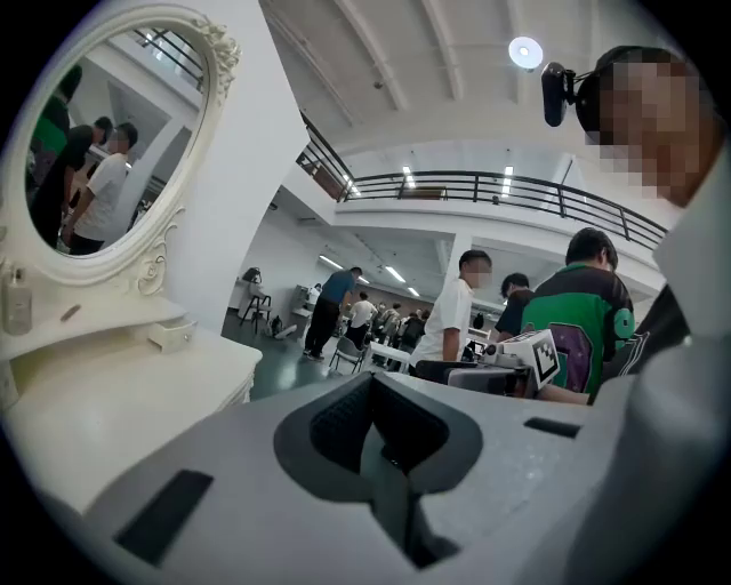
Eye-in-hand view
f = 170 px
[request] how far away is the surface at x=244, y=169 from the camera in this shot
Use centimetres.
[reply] 66.4
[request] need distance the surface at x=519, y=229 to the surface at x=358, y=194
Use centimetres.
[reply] 307.7
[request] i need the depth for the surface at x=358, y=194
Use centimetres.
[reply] 349.1
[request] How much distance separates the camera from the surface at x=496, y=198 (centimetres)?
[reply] 223.1
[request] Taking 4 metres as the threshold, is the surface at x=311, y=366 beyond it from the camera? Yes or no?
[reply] No
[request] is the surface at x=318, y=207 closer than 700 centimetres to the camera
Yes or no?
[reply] Yes
